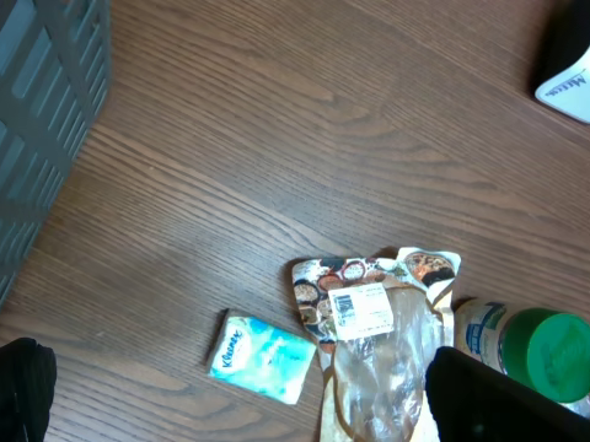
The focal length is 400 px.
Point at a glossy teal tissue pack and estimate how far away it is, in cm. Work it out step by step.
Pixel: (261, 356)
Edge pixels: (216, 341), (305, 373)
Apparent span = sqrt((305 - 216)^2 + (373 - 341)^2) = 95 px
Actual span: about 7.6 cm
Depth = focal length * actual span / apparent span = 400 * 7.6 / 95 = 32.0 cm
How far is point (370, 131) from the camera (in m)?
0.370
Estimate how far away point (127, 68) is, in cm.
33.5
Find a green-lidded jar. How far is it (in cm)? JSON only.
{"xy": [536, 343], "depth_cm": 28.8}
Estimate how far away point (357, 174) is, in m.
0.364
